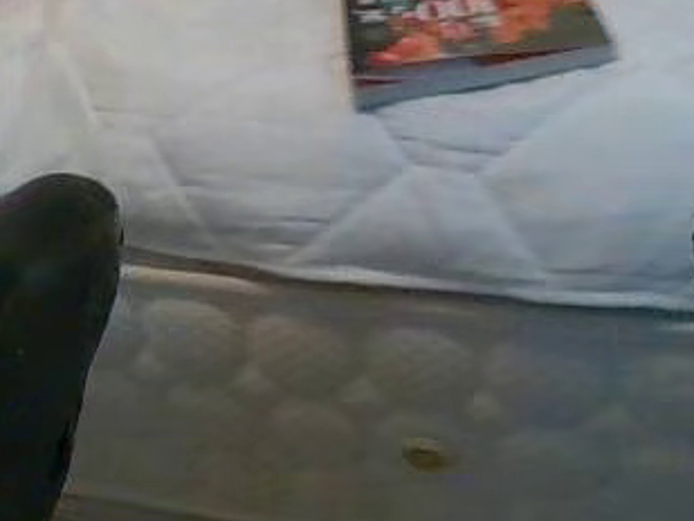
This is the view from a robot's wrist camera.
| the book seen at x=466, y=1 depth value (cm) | 53.1 |
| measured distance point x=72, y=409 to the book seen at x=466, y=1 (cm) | 48.2 |
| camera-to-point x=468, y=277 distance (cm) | 46.2 |
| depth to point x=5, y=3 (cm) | 64.6 |
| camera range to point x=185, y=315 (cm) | 54.3 |
